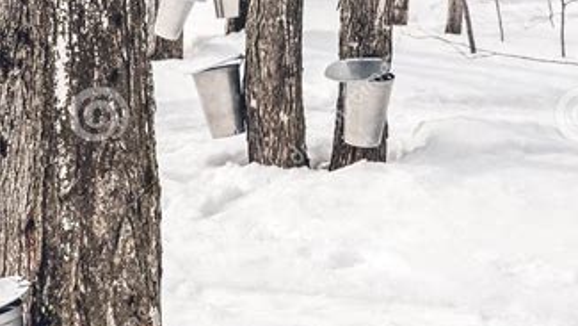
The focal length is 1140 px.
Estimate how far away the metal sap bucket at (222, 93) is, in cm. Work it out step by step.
Endpoints: (219, 61), (219, 139)
Physical span ~ 37.7 cm
Span in the image = 139 - 61 = 78 px
Distance from the camera = focal length * physical span / span in the image = 1140 * 37.7 / 78 = 551.0 cm
